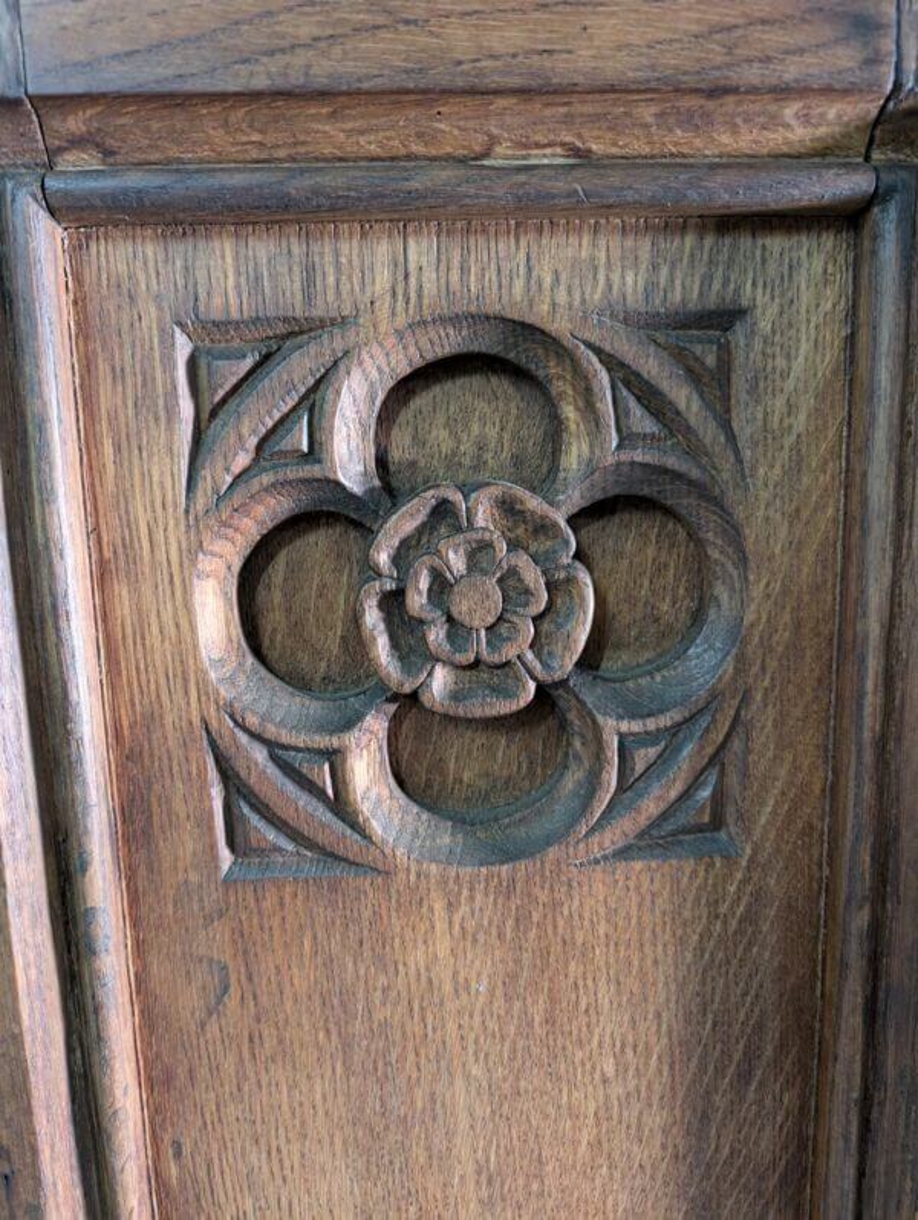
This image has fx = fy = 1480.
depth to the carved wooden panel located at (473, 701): 0.54 m
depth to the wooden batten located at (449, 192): 0.50 m
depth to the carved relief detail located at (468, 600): 0.53 m
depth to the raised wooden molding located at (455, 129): 0.49 m
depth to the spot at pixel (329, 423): 0.52 m
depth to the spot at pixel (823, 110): 0.49 m
